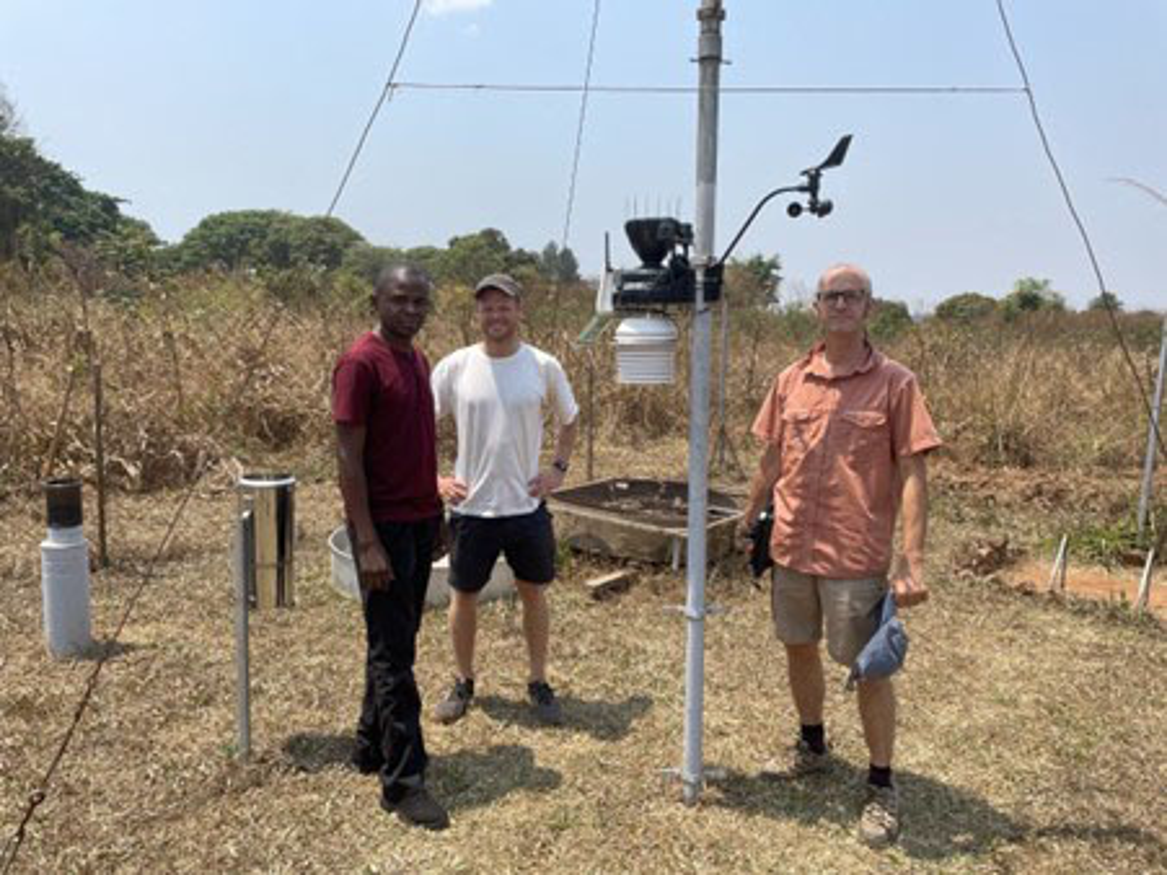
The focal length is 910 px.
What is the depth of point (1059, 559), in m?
5.211
